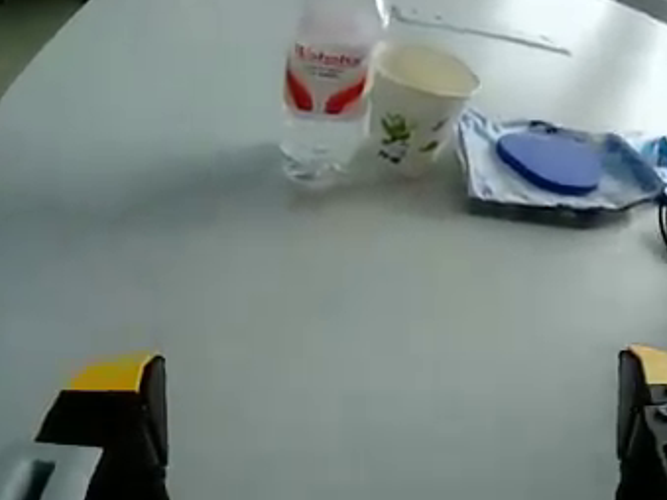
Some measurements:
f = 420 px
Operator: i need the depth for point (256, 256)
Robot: approx. 24.5 centimetres
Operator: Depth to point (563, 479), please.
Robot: approx. 17.7 centimetres
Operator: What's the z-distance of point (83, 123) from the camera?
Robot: approx. 29.3 centimetres
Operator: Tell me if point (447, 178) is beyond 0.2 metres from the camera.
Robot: yes
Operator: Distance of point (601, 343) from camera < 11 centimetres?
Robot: no
